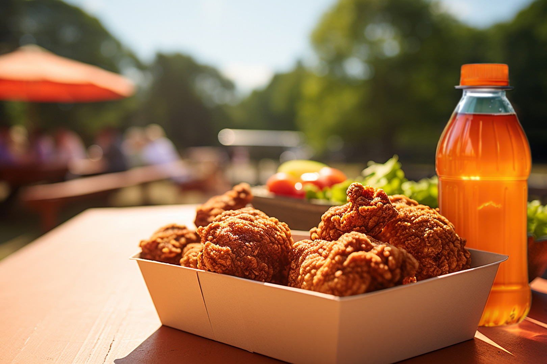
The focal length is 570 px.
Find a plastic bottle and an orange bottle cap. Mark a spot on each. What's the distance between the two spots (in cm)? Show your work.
Plastic bottle: pixel (488, 184), depth ≈ 42.8 cm
Orange bottle cap: pixel (485, 74), depth ≈ 42.8 cm
Difference in the image plane ≈ 8.2 cm
Depth difference = 42.8 - 42.8 = 0.0 cm
Straight-line distance = sqrt(difference in the image plane^2 + depth difference^2) = sqrt(8.2^2 + 0.0^2) = 8.2 cm
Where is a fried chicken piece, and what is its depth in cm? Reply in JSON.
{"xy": [349, 266], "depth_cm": 34.4}
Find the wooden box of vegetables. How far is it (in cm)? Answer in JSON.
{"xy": [330, 190], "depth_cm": 66.7}
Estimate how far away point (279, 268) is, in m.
0.40
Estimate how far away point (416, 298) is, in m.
0.35
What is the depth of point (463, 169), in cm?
43.5
